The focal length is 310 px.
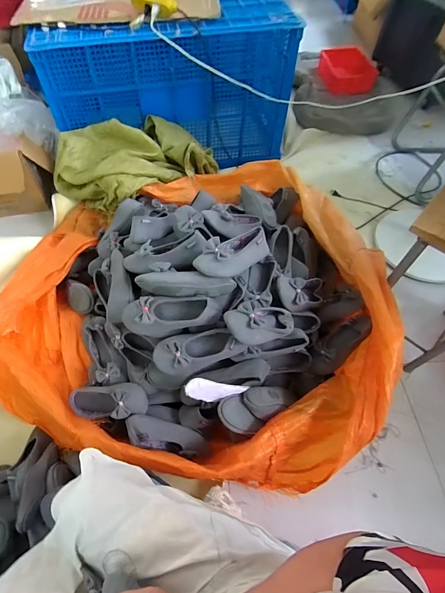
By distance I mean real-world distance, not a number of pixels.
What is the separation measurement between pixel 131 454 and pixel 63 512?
0.218 m

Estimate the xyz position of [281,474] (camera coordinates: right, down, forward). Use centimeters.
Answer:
(15.2, 47.3, 79.2)

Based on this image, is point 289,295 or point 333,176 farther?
point 333,176

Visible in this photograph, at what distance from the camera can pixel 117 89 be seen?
1294 millimetres

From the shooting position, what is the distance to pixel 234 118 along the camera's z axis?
152.1cm

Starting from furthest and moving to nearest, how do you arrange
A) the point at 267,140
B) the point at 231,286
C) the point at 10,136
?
the point at 267,140, the point at 10,136, the point at 231,286

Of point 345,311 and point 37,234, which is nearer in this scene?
point 345,311

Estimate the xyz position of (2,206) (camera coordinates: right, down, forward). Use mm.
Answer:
(-953, -377, 1348)

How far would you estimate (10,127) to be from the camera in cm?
116.2

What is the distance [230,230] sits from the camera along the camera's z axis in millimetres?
930

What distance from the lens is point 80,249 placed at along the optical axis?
3.692 ft

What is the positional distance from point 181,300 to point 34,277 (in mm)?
620

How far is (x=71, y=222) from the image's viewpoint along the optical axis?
1.294 meters

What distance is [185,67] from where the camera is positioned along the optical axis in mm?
1295

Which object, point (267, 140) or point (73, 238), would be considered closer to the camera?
point (73, 238)

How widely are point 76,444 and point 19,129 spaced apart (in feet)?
3.790

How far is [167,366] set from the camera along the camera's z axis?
2.459 feet

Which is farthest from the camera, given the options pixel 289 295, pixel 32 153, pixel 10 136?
pixel 32 153

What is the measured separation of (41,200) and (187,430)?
46.78 inches

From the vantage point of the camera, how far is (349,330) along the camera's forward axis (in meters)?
0.939

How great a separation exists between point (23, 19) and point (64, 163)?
0.543m

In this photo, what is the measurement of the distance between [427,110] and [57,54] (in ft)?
6.233

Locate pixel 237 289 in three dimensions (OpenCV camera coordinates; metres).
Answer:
(0.036, -0.011, 0.857)
